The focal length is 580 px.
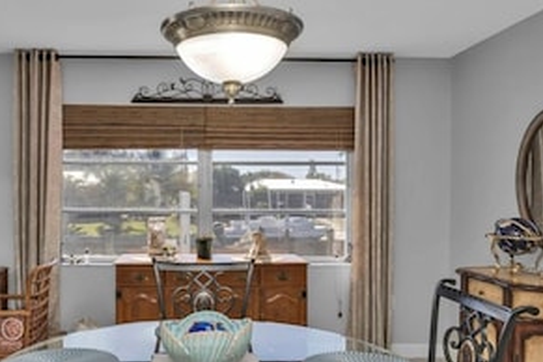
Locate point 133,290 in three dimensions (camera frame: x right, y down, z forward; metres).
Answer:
(-1.06, 0.84, 4.29)

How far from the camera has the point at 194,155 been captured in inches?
195

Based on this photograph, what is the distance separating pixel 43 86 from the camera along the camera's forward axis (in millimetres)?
4564

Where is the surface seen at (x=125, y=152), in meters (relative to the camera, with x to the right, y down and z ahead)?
(-1.25, -0.24, 4.88)

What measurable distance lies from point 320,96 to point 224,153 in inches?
36.7

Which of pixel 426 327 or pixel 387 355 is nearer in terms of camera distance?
pixel 387 355

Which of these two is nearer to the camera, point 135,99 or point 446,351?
point 446,351

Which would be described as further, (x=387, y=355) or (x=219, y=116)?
(x=219, y=116)

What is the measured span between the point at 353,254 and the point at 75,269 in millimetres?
2319

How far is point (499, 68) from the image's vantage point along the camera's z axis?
4389mm

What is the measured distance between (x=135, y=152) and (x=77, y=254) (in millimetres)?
1007

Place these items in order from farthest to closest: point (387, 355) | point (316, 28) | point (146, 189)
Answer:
point (146, 189)
point (316, 28)
point (387, 355)

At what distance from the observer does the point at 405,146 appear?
5069mm

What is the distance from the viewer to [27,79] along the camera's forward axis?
4.55 meters

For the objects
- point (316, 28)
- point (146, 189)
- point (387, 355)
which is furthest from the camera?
point (146, 189)

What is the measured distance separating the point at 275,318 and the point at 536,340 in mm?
1886

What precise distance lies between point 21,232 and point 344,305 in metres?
2.73

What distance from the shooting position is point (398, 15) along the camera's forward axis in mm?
3920

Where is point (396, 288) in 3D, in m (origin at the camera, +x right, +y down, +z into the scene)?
(1.04, 0.92, 4.98)

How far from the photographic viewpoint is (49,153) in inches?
178

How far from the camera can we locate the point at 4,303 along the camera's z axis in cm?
431

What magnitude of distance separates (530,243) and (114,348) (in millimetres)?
2588

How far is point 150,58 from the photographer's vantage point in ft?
15.8
